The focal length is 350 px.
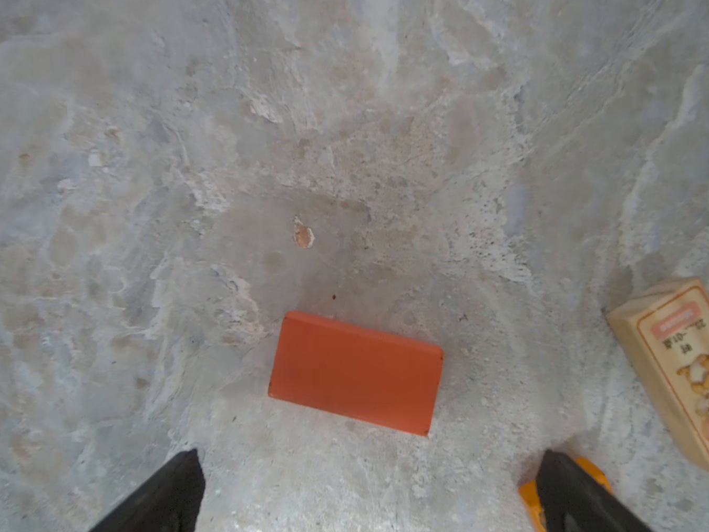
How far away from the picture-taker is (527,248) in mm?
141

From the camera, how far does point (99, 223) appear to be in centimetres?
15.3

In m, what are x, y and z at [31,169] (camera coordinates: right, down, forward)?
(-0.136, -0.038, 0.156)

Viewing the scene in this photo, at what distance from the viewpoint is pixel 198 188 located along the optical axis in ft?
0.49

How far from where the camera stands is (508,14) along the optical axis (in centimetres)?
14.5

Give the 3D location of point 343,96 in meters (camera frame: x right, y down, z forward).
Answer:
(-0.004, -0.066, 0.149)

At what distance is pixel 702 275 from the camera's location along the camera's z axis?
136 mm

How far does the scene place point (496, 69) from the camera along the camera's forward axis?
14.5cm

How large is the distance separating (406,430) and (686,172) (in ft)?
0.48

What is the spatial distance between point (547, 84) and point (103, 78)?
7.33 inches

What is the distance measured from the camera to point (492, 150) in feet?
0.47

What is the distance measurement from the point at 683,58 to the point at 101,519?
29.5cm

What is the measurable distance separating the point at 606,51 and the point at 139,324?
8.61 inches

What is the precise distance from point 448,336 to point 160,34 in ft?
0.56

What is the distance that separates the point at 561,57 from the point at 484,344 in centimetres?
11.5

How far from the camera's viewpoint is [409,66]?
0.15m

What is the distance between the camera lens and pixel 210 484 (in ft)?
0.47

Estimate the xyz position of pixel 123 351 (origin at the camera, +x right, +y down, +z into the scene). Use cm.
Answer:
(-9.5, 3.3, 15.0)
